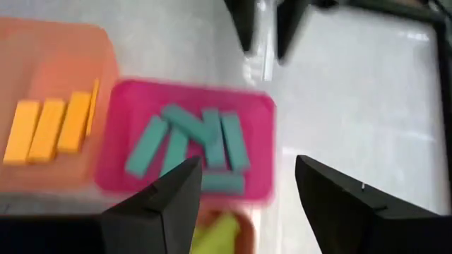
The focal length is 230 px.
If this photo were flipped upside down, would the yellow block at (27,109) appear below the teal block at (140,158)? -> Yes
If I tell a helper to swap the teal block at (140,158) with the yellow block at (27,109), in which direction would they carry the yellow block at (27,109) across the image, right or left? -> Right
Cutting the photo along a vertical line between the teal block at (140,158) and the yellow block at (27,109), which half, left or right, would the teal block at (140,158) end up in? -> Right
